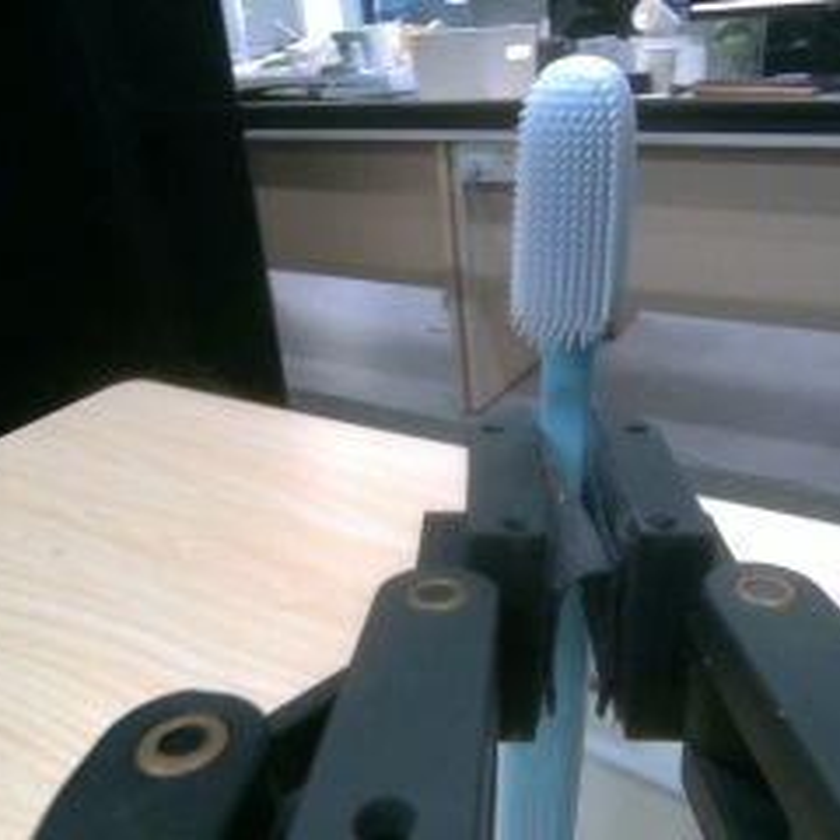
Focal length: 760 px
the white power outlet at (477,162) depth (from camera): 1.632 meters
